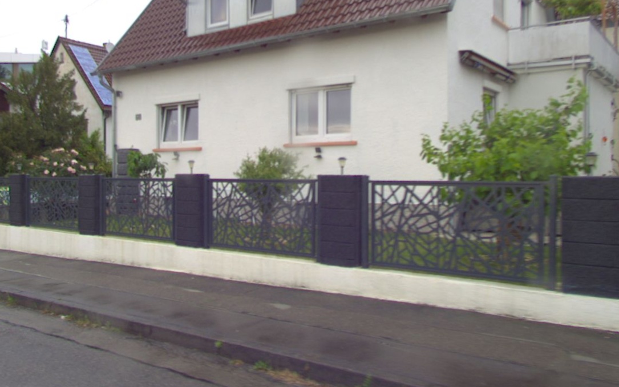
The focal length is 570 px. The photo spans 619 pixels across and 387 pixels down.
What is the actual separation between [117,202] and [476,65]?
728 cm

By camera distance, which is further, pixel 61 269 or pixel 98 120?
pixel 98 120

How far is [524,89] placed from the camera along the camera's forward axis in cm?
1362

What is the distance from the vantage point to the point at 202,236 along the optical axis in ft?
28.0

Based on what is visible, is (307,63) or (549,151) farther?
(307,63)

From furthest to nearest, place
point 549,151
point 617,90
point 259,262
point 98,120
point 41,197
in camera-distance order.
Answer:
point 98,120 → point 617,90 → point 41,197 → point 259,262 → point 549,151

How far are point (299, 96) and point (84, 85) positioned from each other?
28134 millimetres

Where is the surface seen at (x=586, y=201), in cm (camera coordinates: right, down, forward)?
(257, 7, 560)

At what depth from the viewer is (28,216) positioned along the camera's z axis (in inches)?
459

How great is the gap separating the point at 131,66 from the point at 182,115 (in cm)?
334

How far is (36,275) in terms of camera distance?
11272 mm

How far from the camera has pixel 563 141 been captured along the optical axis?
6.93 metres

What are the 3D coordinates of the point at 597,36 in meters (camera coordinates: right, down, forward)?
(6.49, -3.48, 13.49)

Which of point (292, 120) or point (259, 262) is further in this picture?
point (292, 120)

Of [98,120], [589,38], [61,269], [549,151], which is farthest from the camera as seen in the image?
[98,120]

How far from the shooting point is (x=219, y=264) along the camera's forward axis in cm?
821

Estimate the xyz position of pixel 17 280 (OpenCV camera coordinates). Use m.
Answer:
(-6.31, 1.83, 11.82)

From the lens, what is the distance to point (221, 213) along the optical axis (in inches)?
329

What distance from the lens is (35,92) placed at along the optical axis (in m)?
28.6

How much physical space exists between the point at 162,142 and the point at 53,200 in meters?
3.32

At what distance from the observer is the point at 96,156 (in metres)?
32.2

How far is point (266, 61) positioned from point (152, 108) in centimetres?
405

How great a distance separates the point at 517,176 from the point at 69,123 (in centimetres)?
2695
